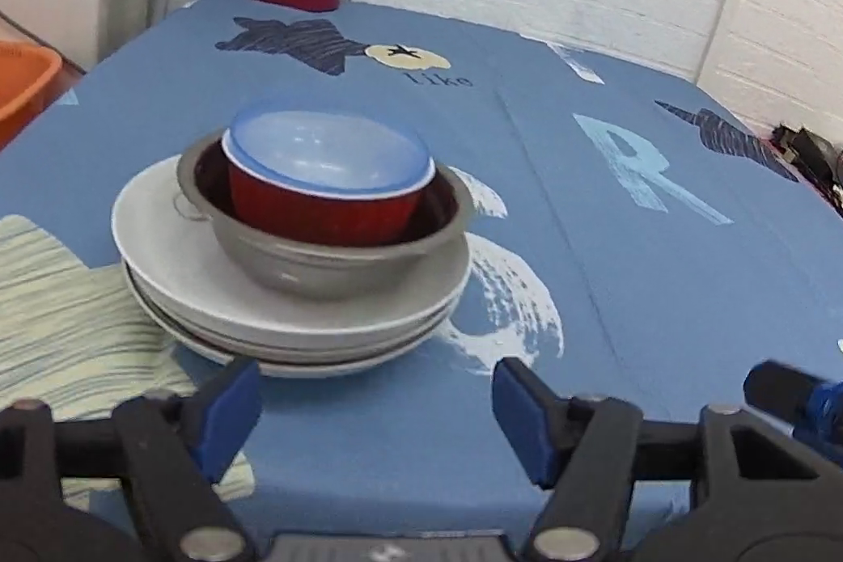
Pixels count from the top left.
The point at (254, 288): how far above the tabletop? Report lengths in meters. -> ~0.029 m.
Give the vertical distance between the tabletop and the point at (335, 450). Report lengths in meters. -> ~0.000 m.
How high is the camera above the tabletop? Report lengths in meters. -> ~0.213 m.
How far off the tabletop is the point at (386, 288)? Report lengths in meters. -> ~0.042 m.
